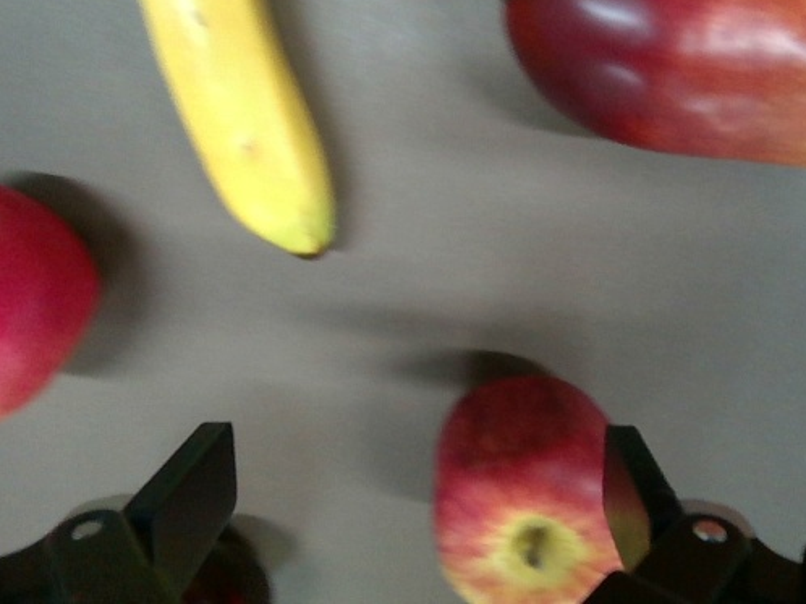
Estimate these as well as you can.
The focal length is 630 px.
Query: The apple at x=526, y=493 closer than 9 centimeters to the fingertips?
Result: yes
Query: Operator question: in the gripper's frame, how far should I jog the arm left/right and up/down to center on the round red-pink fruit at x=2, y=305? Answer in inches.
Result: left: 4.9 and up: 1.4
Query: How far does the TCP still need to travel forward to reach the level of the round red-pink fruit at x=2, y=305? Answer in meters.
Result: 0.022
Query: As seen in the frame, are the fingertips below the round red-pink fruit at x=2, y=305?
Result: yes
